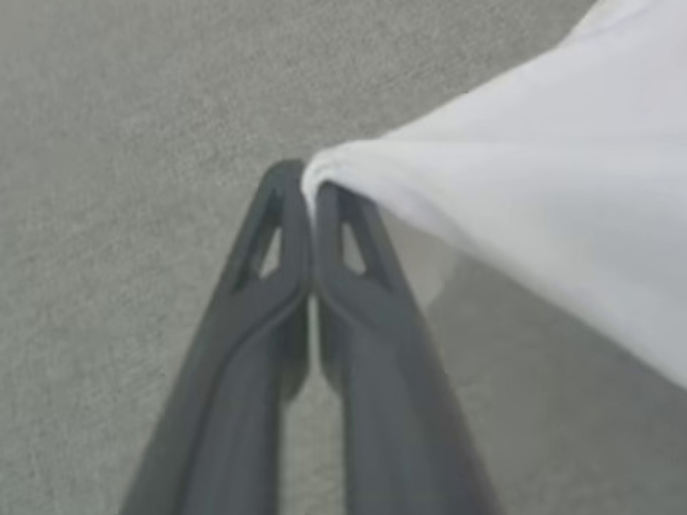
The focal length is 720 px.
Operator: Please tell me the depth of the spot at [505, 419] as seen from the camera. Measure in metres. Just the number.
Robot: 0.19
Operator: Check which of the spot at [537, 355] and the spot at [56, 226] is farther from the camera.
Robot: spot at [56, 226]
Operator: Given the spot at [499, 342] and the spot at [423, 34], return the one farther from the camera.
Robot: spot at [423, 34]
